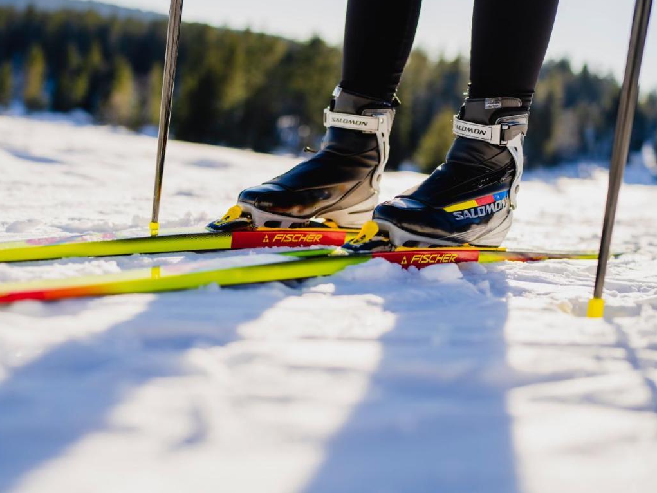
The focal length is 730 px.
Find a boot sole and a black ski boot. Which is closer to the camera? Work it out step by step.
Boot sole: at (428, 241), depth ≈ 104.4 cm
Black ski boot: at (325, 173), depth ≈ 116.3 cm
Depths: 104.4 < 116.3
Closer: boot sole
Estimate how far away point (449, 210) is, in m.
1.065
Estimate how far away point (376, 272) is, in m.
0.948
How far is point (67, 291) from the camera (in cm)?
75.8
